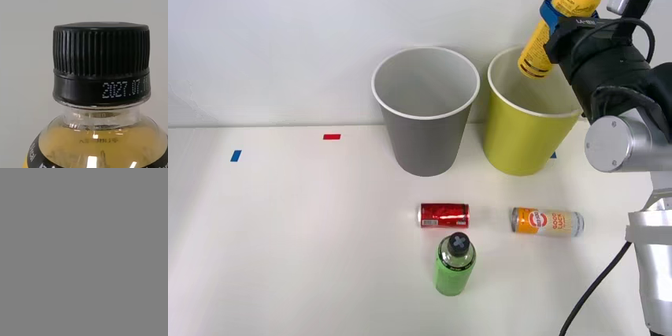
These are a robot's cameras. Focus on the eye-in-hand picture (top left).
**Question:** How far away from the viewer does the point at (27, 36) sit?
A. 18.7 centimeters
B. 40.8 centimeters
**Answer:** A.

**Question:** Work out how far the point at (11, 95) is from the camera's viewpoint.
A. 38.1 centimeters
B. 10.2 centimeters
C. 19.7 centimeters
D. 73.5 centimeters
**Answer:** C.

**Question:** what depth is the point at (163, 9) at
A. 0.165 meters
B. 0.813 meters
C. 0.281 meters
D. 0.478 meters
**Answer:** A.

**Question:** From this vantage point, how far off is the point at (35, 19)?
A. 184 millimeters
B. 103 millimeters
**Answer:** A.

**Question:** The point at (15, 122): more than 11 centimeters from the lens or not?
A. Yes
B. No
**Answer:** A.

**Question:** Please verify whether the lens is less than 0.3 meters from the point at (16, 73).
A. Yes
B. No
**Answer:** A.

